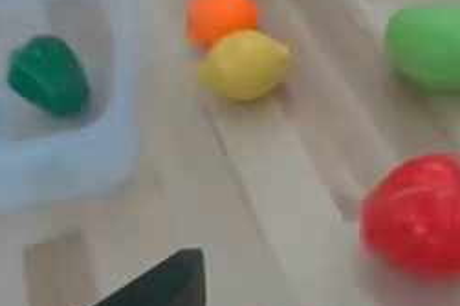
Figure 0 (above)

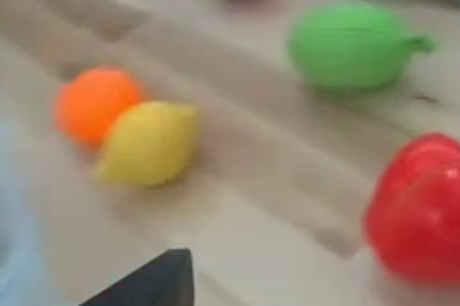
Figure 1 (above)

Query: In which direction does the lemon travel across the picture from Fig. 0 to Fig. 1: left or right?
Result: left
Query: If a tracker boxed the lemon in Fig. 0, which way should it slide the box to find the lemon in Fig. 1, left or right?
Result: left
